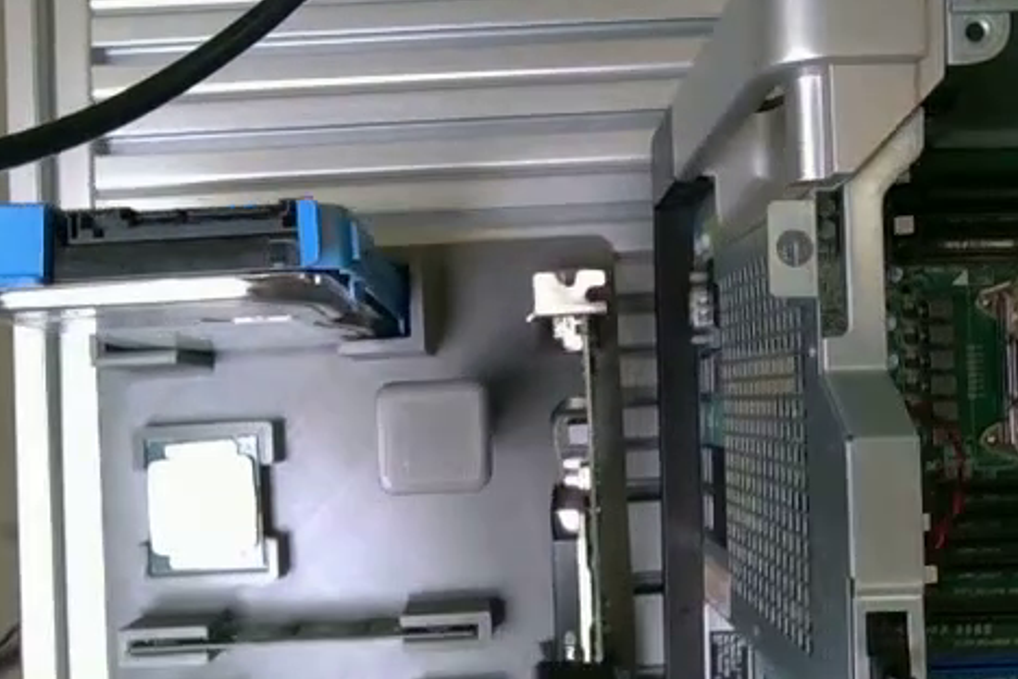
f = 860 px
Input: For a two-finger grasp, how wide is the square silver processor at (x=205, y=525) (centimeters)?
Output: Looks like 4.6cm.
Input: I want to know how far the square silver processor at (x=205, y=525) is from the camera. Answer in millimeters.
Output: Close to 344mm.
